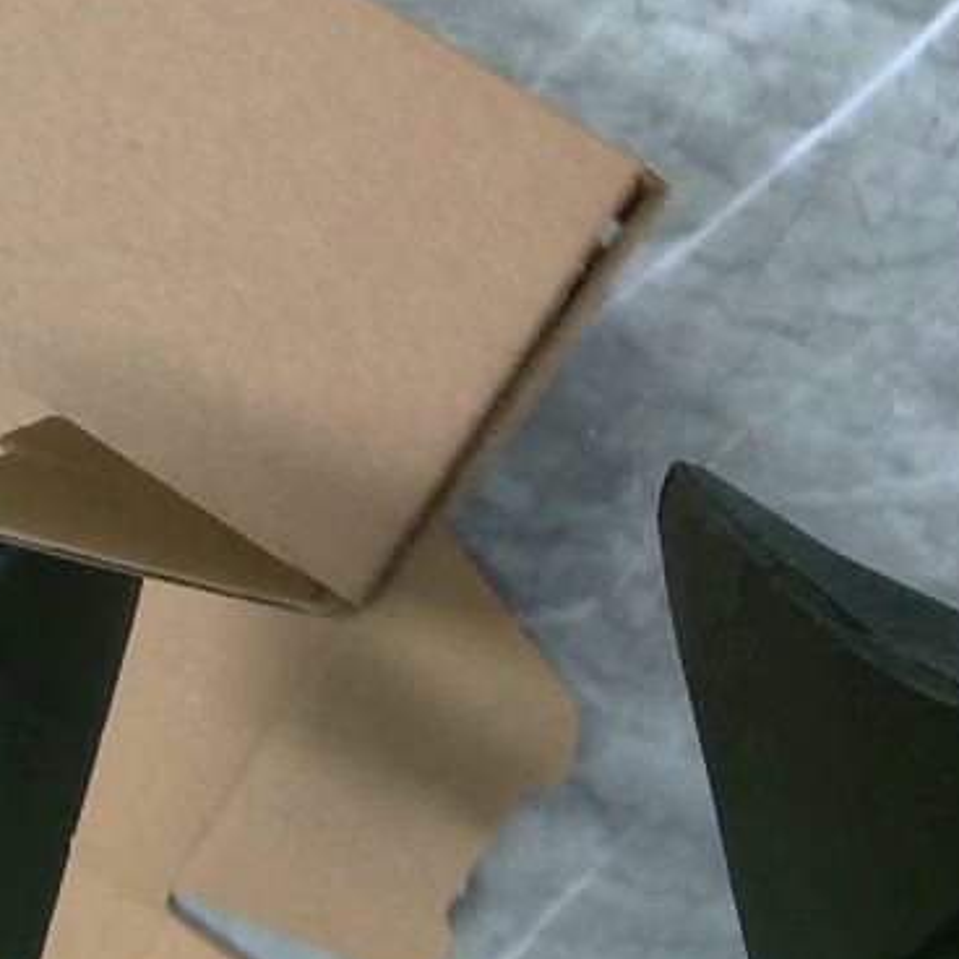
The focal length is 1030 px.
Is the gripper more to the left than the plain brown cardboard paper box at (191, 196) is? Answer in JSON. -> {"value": false}
